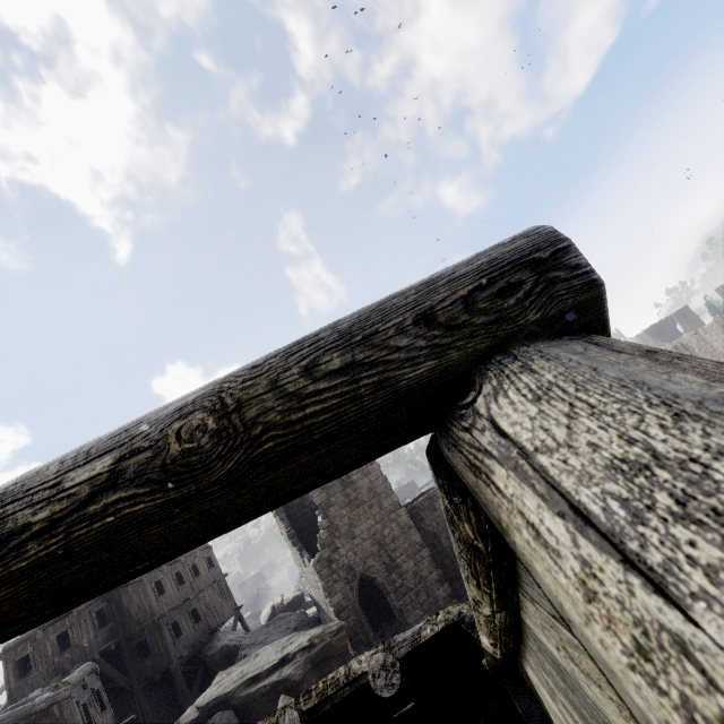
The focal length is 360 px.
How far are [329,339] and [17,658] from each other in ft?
104

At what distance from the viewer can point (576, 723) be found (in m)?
1.70

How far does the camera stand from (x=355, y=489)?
2111 cm

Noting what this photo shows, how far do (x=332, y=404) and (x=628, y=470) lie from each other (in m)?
0.62

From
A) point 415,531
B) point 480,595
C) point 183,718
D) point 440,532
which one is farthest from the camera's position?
point 440,532

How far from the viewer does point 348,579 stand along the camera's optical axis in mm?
18797

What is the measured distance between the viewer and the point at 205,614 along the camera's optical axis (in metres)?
26.2

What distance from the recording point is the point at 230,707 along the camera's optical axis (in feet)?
49.5

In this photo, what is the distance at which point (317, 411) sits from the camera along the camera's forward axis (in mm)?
927

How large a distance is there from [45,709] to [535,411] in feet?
67.5

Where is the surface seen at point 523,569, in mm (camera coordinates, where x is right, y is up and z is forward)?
(574, -739, 1288)

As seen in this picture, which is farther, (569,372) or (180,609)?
(180,609)

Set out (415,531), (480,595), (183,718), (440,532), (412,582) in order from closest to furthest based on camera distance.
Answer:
(480,595) < (183,718) < (412,582) < (415,531) < (440,532)

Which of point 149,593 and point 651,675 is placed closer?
point 651,675

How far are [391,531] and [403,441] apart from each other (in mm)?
21753

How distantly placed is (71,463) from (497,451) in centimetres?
116

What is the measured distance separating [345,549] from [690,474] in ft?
70.5

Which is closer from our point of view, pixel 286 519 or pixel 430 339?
pixel 430 339

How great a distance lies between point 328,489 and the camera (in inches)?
814

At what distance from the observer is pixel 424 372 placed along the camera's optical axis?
3.00ft

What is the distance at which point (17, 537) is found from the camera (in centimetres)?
97

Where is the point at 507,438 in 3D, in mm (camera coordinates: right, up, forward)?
(282, -148, 703)

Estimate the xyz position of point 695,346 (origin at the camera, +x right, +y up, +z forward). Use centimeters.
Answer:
(3195, 146, 3472)
